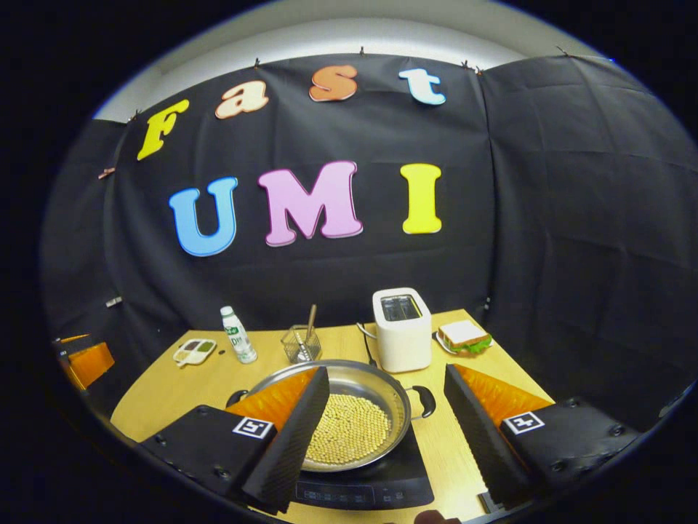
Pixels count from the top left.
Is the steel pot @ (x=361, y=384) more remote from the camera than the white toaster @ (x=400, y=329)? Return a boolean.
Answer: False
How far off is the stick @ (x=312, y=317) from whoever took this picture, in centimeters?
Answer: About 65.9 cm.
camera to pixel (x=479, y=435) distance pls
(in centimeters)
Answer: About 5.8 cm.
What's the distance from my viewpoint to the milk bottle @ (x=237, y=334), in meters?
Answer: About 0.602 m.
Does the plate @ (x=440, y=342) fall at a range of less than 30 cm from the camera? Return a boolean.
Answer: False
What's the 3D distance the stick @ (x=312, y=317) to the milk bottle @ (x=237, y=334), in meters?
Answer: About 0.239 m.
